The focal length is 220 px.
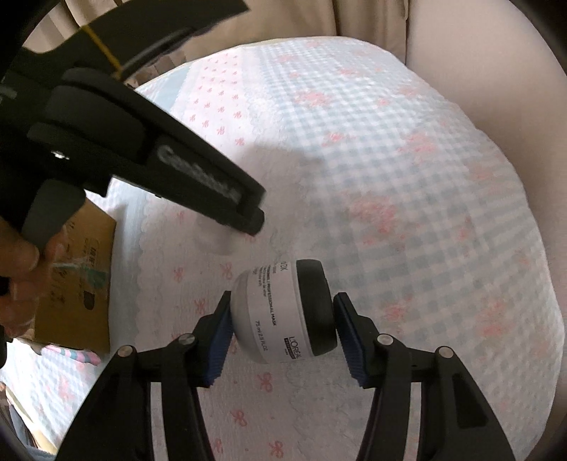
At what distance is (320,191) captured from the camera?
19.1cm

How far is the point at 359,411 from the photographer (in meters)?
0.114

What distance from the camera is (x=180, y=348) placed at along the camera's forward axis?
0.070 meters

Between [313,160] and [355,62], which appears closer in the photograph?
[313,160]

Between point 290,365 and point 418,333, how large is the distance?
10.0 cm

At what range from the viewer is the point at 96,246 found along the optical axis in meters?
0.172

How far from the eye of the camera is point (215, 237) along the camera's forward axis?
0.192 m

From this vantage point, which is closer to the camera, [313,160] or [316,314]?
[316,314]

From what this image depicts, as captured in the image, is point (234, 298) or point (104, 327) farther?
point (104, 327)

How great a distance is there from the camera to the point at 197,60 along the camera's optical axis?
0.416 m

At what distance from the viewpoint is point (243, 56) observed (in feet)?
1.190

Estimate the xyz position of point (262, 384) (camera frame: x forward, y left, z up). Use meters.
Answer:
(0.133, 0.014, -0.105)

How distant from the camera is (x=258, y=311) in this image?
0.320 feet

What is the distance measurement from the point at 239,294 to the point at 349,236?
0.352 feet

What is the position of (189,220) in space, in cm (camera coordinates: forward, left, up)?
(20.4, 9.2, 1.9)

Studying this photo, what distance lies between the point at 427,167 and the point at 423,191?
0.120 feet

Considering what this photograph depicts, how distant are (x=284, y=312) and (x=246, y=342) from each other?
0.083 ft
